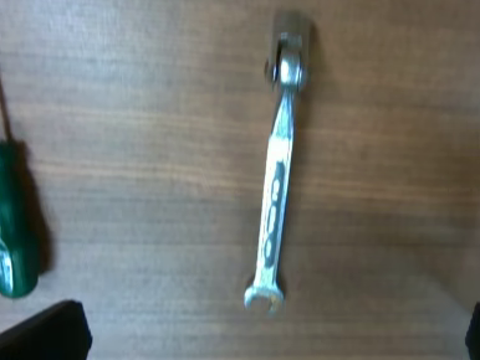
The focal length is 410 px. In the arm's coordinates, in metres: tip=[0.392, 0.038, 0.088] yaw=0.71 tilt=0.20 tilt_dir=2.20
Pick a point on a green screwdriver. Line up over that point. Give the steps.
Green screwdriver: at (11, 243)
Spot straight below the gripper: (277, 201)
Gap right in the picture: about -0.118 m
Gap up in the picture: about -0.019 m
Picture right, in the arm's axes = (cos(yaw), sin(yaw)) = (cos(0.71), sin(0.71)) = (0.758, 0.652)
Picture up, in the arm's axes = (-sin(yaw), cos(yaw)) = (-0.652, 0.758)
Move = gap right * picture right + gap up * picture up = -0.118 * (0.758, 0.652) + (-0.019) * (-0.652, 0.758) = (-0.077, -0.091) m
Target = tip + move = (0.392, 0.038) + (-0.077, -0.091) = (0.315, -0.053) m
Distance to move = sqrt((-0.077)^2 + (-0.091)^2) = 0.119 m
Already lined up (within 0.02 m)? 0.119 >= 0.02, so no
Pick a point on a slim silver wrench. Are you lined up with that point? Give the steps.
Slim silver wrench: at (285, 70)
Spot straight below the gripper: (277, 201)
Gap right in the picture: about 0.003 m
Gap up in the picture: about 0.057 m
Picture right, in the arm's axes = (cos(yaw), sin(yaw)) = (cos(0.71), sin(0.71)) = (0.758, 0.652)
Picture up, in the arm's axes = (-sin(yaw), cos(yaw)) = (-0.652, 0.758)
Move = gap right * picture right + gap up * picture up = 0.003 * (0.758, 0.652) + 0.057 * (-0.652, 0.758) = (-0.035, 0.045) m
Target = tip + move = (0.392, 0.038) + (-0.035, 0.045) = (0.357, 0.083) m
Distance to move = sqrt((-0.035)^2 + 0.045^2) = 0.057 m
Lined up (within 0.02 m)? 0.057 >= 0.02, so no
